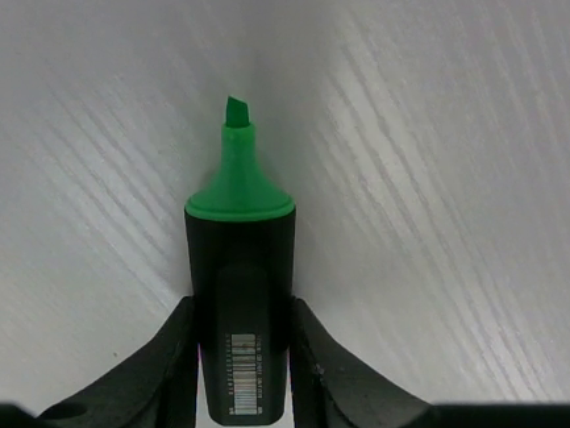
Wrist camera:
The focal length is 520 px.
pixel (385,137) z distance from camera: 13.5 cm
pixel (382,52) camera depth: 12.6 cm
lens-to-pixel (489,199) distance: 14.4 cm
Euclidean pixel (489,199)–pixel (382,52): 5.0 cm
